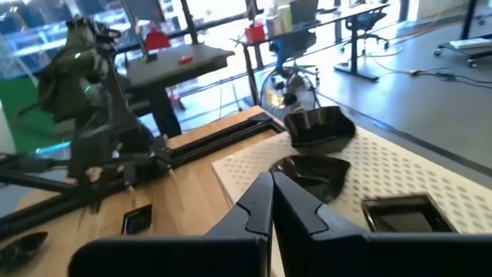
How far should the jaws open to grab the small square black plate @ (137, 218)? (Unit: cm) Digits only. 6.4
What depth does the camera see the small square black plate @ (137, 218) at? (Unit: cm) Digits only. 52.3
